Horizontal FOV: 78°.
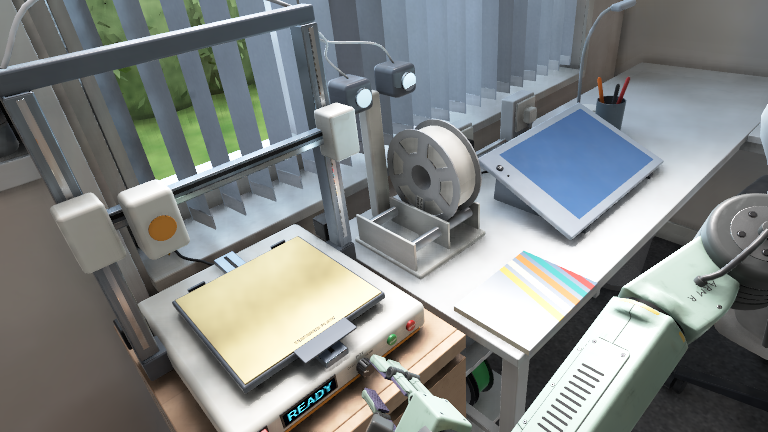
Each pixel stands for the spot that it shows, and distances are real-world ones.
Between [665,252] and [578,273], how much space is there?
150.3 centimetres

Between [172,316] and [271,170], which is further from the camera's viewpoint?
[271,170]

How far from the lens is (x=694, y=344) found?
166.3 centimetres

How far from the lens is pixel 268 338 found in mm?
685

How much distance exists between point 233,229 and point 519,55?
3.613ft

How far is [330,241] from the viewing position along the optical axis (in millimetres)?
939

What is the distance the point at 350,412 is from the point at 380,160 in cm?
52.5

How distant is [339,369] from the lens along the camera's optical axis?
66.8 cm

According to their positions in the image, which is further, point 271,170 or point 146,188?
point 271,170

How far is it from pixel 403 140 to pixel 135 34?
52.2cm

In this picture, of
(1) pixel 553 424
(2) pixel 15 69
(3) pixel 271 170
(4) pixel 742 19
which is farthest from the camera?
(4) pixel 742 19

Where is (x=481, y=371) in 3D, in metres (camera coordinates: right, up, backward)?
(0.264, -0.421, -1.291)

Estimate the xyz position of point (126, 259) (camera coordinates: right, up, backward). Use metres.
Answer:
(-0.482, -0.081, -0.892)

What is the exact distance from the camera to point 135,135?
871mm

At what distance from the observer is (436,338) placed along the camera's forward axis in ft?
2.508

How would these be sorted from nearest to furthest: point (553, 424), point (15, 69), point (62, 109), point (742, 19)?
point (553, 424), point (15, 69), point (62, 109), point (742, 19)

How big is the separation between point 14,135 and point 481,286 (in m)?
0.813

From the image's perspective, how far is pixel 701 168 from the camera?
3.806 ft

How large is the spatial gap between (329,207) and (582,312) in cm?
135.2

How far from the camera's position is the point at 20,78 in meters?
0.508

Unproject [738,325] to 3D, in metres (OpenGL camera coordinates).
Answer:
(0.842, -0.260, -1.132)

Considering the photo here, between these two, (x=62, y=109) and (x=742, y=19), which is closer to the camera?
(x=62, y=109)

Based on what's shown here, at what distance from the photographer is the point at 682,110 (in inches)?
57.91
